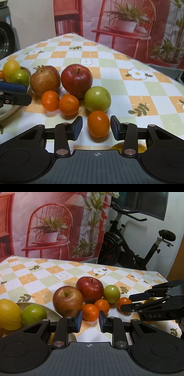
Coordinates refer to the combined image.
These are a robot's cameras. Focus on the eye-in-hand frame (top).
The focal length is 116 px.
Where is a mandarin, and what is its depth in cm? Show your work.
Pixel: (99, 123)
Opposite edges: (98, 110), (98, 138)
Span in the image = 138 - 110 = 28 px
Physical span: about 4.3 cm
Distance from the camera = focal length * physical span / span in the image = 116 * 4.3 / 28 = 17.8 cm
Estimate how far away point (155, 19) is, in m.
0.691
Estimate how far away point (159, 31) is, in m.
0.758
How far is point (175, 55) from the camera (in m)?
0.888
